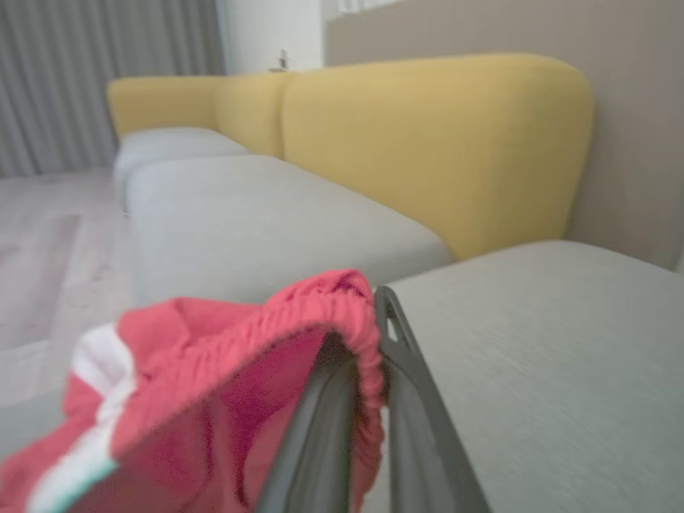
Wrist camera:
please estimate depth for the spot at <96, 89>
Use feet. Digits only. 9.4
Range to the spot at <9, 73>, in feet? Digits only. 8.5
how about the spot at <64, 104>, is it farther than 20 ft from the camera no
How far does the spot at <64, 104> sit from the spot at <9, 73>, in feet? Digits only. 1.2
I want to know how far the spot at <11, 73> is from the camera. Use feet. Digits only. 8.5
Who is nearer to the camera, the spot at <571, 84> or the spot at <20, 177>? spot at <571, 84>
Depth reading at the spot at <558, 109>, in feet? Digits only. 2.0
